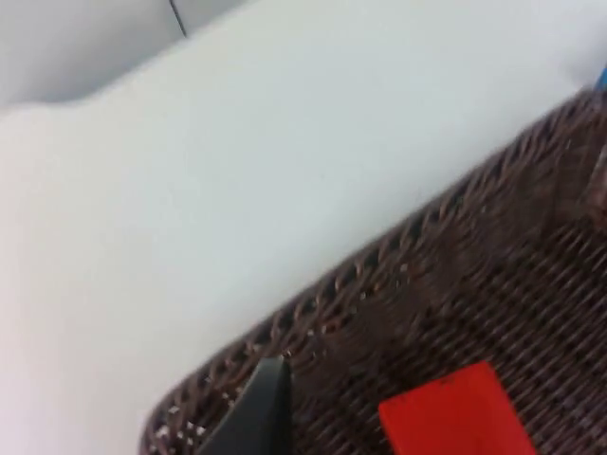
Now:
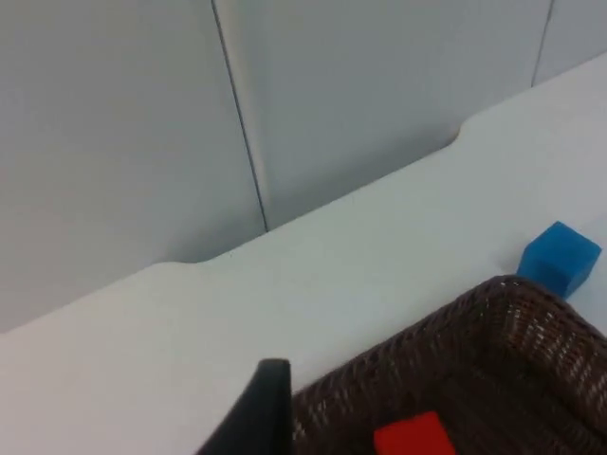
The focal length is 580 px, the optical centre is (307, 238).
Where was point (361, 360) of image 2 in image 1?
[351, 269]
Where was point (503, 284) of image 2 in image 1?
[597, 104]
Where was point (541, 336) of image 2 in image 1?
out of view
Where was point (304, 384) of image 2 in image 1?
[257, 300]
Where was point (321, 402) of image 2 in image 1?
[284, 351]
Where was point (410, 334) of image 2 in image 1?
[434, 212]
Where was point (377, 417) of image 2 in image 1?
[379, 353]
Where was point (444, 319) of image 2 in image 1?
[495, 181]
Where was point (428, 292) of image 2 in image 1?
[449, 132]
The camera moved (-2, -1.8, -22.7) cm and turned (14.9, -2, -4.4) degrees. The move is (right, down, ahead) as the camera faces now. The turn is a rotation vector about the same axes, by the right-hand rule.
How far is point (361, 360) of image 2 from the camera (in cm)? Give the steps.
In image 1: (351, 269)
Lens distortion: small
Corrected for the turn = (351, 269) rotated by (-14.9, 2, 4.4) degrees = (366, 431)
Shift in y = 431 - 360 = 71 px
Pixels from centre = 431 - 238 = 193 px
Depth = (focal length · move down - pixels from centre · move ahead) / shift = (580 · (-1.8) - 193 · (-22.7)) / 71 = (-1044 - (-4381.1)) / 71 = 3337.1 / 71 = 47.0 cm
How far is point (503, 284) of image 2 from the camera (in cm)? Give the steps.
In image 1: (597, 104)
Lens distortion: small
Corrected for the turn = (597, 104) rotated by (-14.9, 2, 4.4) degrees = (620, 279)
Shift in x = 620 - 503 = 117 px
Pixels from centre = 620 - 307 = 313 px
Depth = (focal length · move right - pixels from centre · move ahead) / shift = (580 · (-2) - 313 · (-22.7)) / 117 = (-1160 - (-7105.1)) / 117 = 5945.1 / 117 = 50.8 cm
